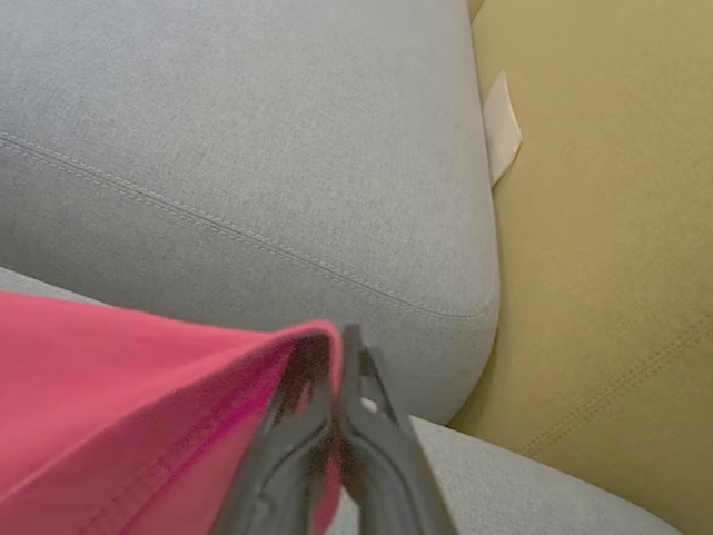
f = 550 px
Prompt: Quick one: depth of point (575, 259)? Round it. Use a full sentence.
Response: The camera sees point (575, 259) at a depth of 0.48 meters.

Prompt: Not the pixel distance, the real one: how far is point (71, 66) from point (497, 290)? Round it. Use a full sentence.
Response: As the crow flies, point (71, 66) to point (497, 290) is 0.41 meters.

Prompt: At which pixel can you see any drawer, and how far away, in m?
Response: I can't spot any drawer.

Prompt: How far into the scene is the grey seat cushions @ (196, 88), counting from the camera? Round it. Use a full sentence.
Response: Along the camera's viewing axis, the grey seat cushions @ (196, 88) is 0.48 meters out.

